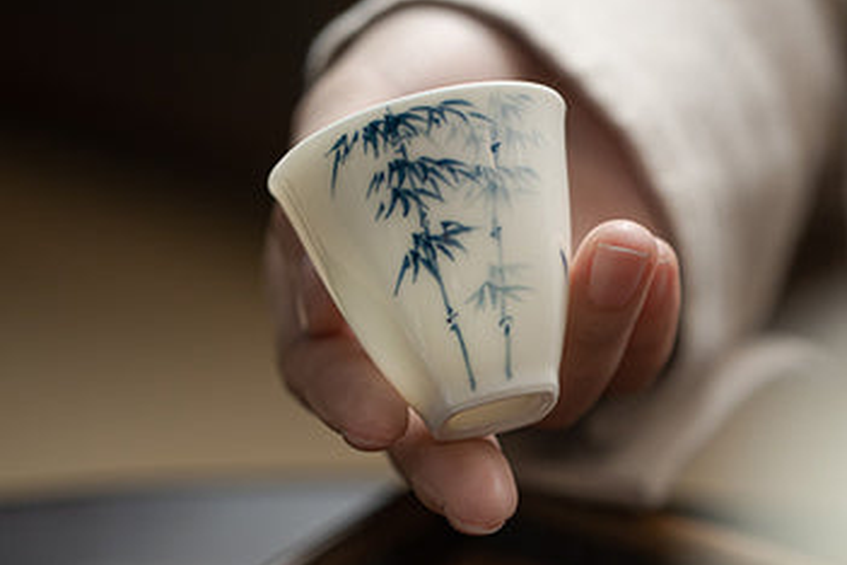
Seen from the camera, the teacup located at (445, 245) lies at a depth of 19 inches.
